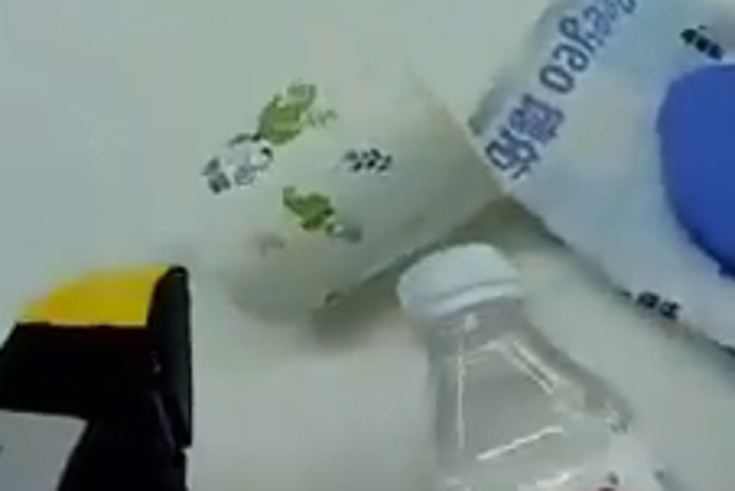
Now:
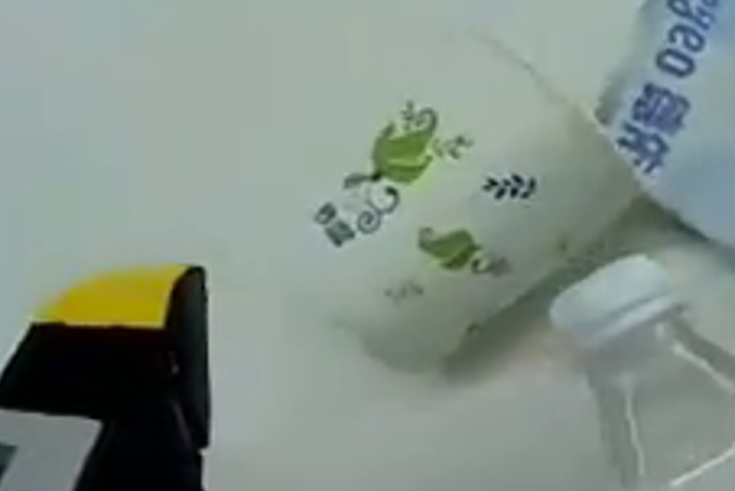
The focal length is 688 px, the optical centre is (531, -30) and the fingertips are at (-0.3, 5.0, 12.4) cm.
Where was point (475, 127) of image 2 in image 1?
[343, 104]
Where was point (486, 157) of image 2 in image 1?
[349, 131]
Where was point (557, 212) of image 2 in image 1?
[411, 192]
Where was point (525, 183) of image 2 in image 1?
[381, 158]
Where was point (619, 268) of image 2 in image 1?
[464, 253]
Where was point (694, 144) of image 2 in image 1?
[564, 156]
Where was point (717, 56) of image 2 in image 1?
[600, 79]
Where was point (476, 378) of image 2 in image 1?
[336, 346]
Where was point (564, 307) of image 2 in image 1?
[410, 280]
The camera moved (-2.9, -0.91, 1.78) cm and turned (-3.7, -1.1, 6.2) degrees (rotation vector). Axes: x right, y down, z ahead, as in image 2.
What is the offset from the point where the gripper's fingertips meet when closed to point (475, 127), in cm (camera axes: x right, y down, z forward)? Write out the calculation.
Same point in image 1: (343, 104)
Lens distortion: small
With the camera's turn undone = (343, 104) rotated by (3.7, 1.1, -6.2) degrees = (372, 76)
Disparity in x = 372 - 475 = -103 px
Pixels from centre = 372 - 531 = -159 px
Depth = (focal length · move right - pixels from centre · move ahead) / disparity = (688 · (-2.9) - (-159) · 1.78) / (-103) = (-1995.2 - (-283.02)) / (-103) = -1712.18 / (-103) = 16.6 cm
Right of the camera = (x - centre x) · depth / focal length = (475 - 531) · 16.6 / 688 = -1.4 cm
Down from the camera = (y - centre y) · depth / focal length = (127 - (-30)) · 16.6 / 688 = 3.8 cm
From the fingertips = (right, down, depth) - fingertips = (-1.4, 3.8, 16.6) - (-0.3, 5.0, 12.4) = (-1.1, -1.2, 4.2) cm
Between the fingers? no
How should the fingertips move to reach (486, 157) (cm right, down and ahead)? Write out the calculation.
Same point in image 1: (349, 131)
Lens distortion: small
With the camera's turn undone = (349, 131) rotated by (3.7, 1.1, -6.2) degrees = (381, 102)
Disparity in x = 381 - 486 = -105 px
Pixels from centre = 381 - 531 = -150 px
Depth = (focal length · move right - pixels from centre · move ahead) / disparity = (688 · (-2.9) - (-150) · 1.78) / (-105) = (-1995.2 - (-267)) / (-105) = -1728.2 / (-105) = 16.5 cm
Right of the camera = (x - centre x) · depth / focal length = (486 - 531) · 16.5 / 688 = -1.1 cm
Down from the camera = (y - centre y) · depth / focal length = (157 - (-30)) · 16.5 / 688 = 4.5 cm
From the fingertips = (right, down, depth) - fingertips = (-1.1, 4.5, 16.5) - (-0.3, 5.0, 12.4) = (-0.8, -0.5, 4.1) cm
Between the fingers? no
